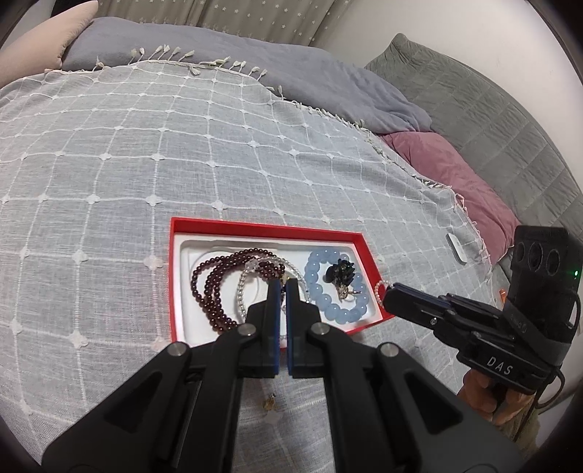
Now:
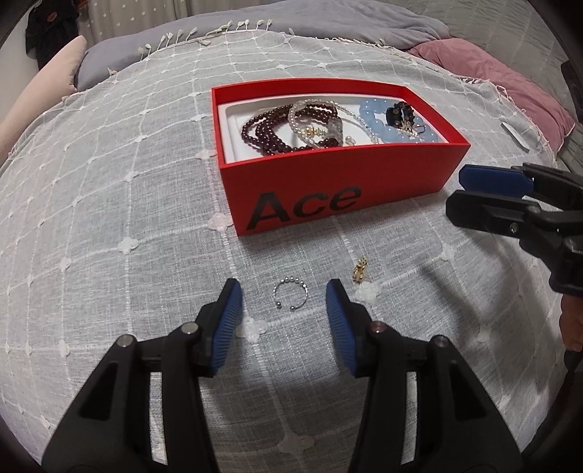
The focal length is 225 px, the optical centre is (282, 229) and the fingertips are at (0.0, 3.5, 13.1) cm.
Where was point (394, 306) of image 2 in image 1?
[290, 427]
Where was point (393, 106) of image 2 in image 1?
[337, 263]
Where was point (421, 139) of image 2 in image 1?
[351, 303]
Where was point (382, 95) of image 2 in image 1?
[334, 241]
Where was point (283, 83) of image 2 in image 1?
[243, 225]
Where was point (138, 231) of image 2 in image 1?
[87, 329]
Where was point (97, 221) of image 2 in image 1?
[45, 294]
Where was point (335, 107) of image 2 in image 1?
[284, 262]
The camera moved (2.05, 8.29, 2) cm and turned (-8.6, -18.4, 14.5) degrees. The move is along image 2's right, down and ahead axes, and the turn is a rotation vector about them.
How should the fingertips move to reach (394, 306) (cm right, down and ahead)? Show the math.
Match in image 1: (290, 427)
Lens distortion: too large to triangulate
Depth ≈ 11.5 cm
Right of the camera ≈ 6.6 cm
Down from the camera ≈ 4.5 cm
From the fingertips = (right, down, depth) - fingertips = (6.6, 4.5, 11.5) - (0.0, 3.5, 13.1) = (6.6, 1.0, -1.6) cm
Would the fingertips close on that exact spot? no
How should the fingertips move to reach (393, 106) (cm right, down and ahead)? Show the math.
Match in image 1: (337, 263)
Lens distortion: too large to triangulate
Depth ≈ 15.7 cm
Right of the camera ≈ 9.7 cm
Down from the camera ≈ -10.7 cm
From the fingertips = (right, down, depth) - fingertips = (9.7, -10.7, 15.7) - (0.0, 3.5, 13.1) = (9.7, -14.2, 2.6) cm
Would the fingertips close on that exact spot? no
